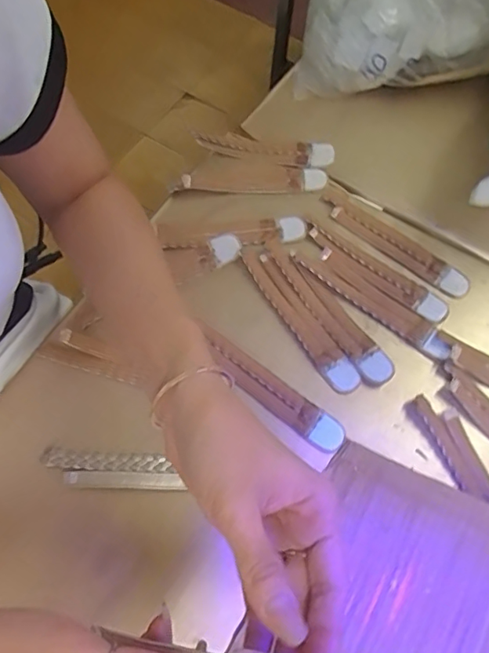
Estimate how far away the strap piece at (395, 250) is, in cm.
48.4
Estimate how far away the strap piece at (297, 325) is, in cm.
44.5
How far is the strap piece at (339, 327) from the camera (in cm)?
44.6
